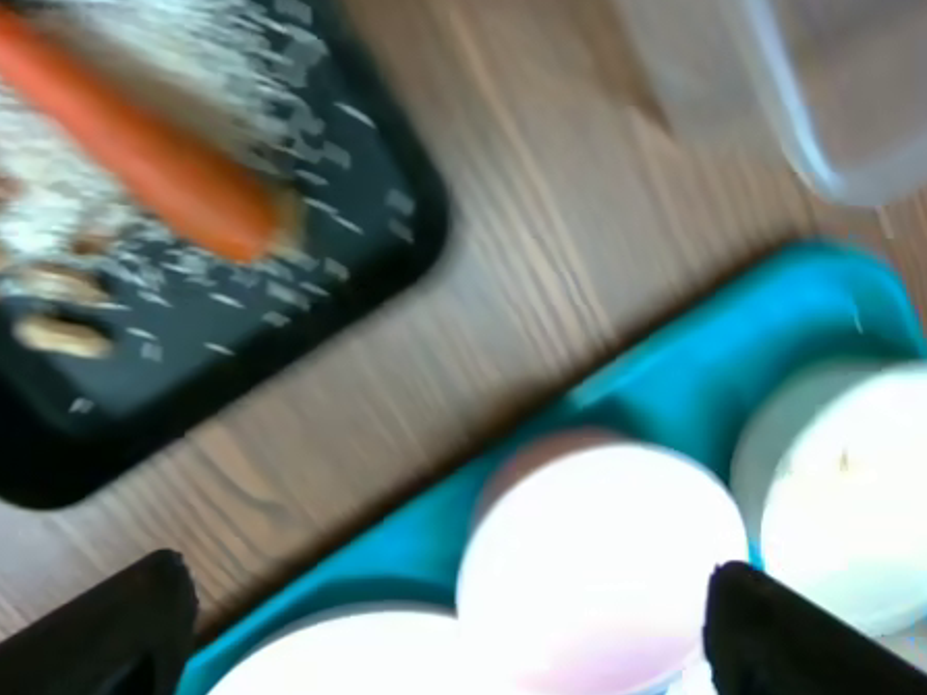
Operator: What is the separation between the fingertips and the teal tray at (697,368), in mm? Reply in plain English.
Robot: From the end effector fingertips to the teal tray at (697,368) it is 231 millimetres.
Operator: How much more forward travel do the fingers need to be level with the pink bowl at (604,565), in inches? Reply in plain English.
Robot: Looking down the gripper's axis, the fingertips are behind the pink bowl at (604,565) by 5.4 inches.
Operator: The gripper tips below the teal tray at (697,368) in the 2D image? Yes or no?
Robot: Yes.
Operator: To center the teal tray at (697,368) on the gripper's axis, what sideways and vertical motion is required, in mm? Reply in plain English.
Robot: The in-plane displacement from the gripper axis to the teal tray at (697,368) amounts to 109 millimetres to the right and 67 millimetres down.
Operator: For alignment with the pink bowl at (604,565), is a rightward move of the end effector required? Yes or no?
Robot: Yes.
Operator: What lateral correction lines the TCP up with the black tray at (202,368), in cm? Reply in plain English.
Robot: The sideways correction needed to align the end effector with the black tray at (202,368) is 9.7 centimetres to the left.
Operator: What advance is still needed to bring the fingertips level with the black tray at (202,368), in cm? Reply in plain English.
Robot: Ignoring sideways offset, the black tray at (202,368) is ahead of the fingertips along the tool axis by 16.0 centimetres.
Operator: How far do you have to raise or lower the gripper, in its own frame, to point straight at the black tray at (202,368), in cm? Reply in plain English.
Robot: The up/down move of the end effector in its own frame that lines it up with the black tray at (202,368) is 5.0 centimetres down.
